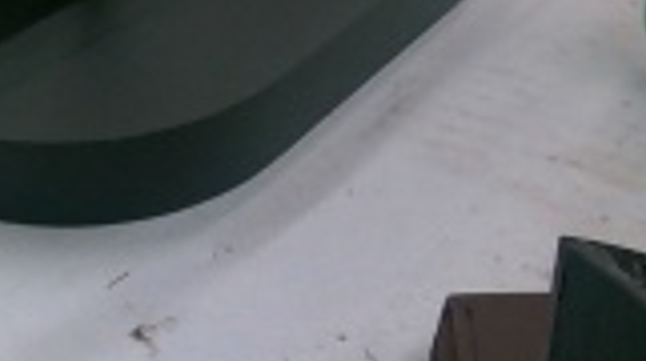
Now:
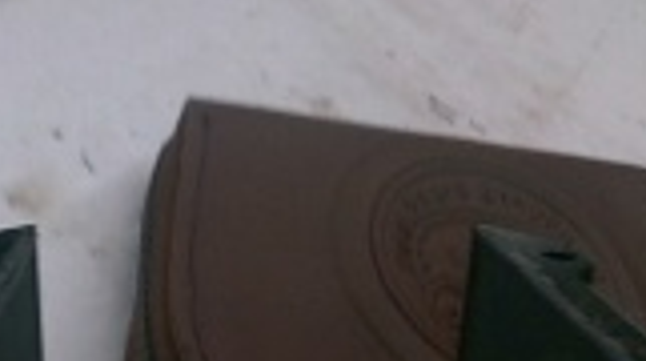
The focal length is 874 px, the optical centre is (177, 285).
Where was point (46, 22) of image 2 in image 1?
[311, 248]
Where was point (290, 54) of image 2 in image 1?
[516, 236]
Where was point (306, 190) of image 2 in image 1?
hidden
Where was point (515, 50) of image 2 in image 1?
out of view
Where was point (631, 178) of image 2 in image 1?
out of view
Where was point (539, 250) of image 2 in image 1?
on the gripper
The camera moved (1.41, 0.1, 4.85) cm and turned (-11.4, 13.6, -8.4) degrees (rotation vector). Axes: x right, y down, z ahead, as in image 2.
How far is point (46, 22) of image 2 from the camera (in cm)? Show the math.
In image 1: (311, 248)
Lens distortion: small
Without the rotation = (311, 248) rotated by (11.4, -13.6, 8.4) degrees = (120, 76)
Parallax in x = 120 − 46 = 74 px
Pixels from centre = 120 − 177 = -57 px
Depth = (focal length × move right − pixels from centre × move ahead) / parallax = (874 × 1.41 − (-57) × 4.85) / 74 = (1232.34 − (-276.45)) / 74 = 1508.79 / 74 = 20.4 cm
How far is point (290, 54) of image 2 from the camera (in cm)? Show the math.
In image 1: (516, 236)
Lens distortion: small
Without the rotation = (516, 236) rotated by (11.4, -13.6, 8.4) degrees = (315, 100)
Parallax in y = 100 − 54 = 46 px
Pixels from centre = 100 − 285 = -185 px
Depth = (focal length × move down − pixels from centre × move ahead) / parallax = (874 × 0.1 − (-185) × 4.85) / 46 = (87.4 − (-897.25)) / 46 = 984.65 / 46 = 21.4 cm
